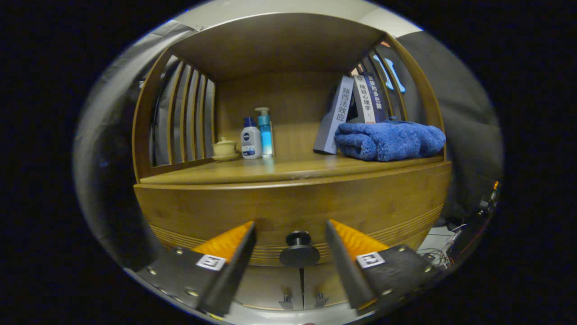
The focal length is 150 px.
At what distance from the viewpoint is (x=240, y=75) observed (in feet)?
1.373

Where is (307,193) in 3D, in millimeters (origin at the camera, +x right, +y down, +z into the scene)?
(14, 27, 134)

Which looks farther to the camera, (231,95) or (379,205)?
(231,95)

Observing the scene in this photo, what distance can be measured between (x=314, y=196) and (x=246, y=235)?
0.240ft

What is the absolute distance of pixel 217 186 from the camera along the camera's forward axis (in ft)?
0.457

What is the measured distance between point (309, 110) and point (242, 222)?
0.457 meters

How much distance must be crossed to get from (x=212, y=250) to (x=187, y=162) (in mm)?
306

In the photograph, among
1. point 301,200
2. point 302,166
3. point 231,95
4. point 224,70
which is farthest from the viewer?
point 231,95

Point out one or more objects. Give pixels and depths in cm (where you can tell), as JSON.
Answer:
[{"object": "wooden drawer", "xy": [293, 210], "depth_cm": 13.7}, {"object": "countertop", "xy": [270, 170]}]

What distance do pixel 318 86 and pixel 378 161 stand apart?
1.448 ft

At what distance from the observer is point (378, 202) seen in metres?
0.138

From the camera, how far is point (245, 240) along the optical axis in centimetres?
9.9

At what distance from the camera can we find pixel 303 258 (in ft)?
0.348

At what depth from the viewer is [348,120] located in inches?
15.39

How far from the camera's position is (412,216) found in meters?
0.145

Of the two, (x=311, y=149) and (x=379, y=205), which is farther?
(x=311, y=149)

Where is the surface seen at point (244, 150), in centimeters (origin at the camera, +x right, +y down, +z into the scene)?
(-13.8, -5.9, 40.5)

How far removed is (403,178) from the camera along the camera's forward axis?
0.442ft
